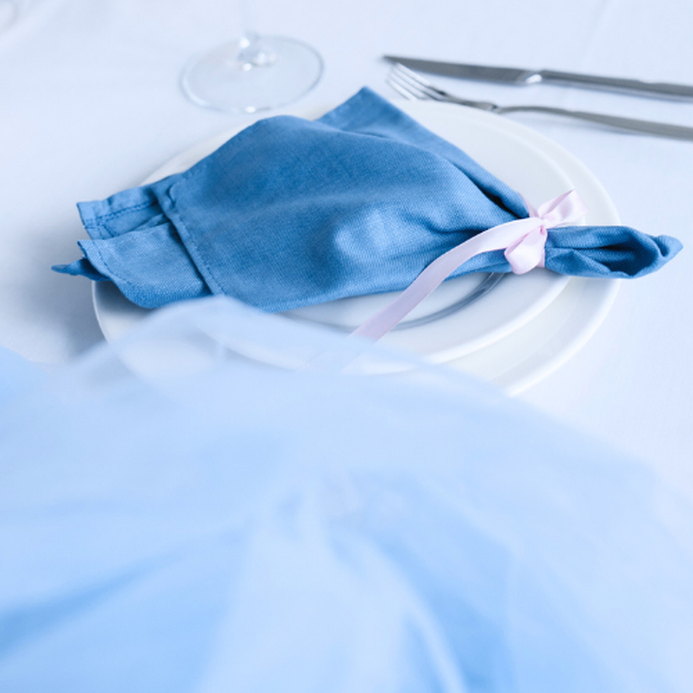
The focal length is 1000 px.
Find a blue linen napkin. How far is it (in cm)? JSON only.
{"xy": [325, 216], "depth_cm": 46.6}
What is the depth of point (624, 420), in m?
0.442
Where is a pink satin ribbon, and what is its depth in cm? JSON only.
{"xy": [491, 240], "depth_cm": 44.4}
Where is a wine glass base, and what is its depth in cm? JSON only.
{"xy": [252, 75], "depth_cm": 66.9}
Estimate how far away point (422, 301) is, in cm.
44.9
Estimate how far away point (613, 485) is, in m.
0.323
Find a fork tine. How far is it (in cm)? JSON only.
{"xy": [415, 85], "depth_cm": 61.5}
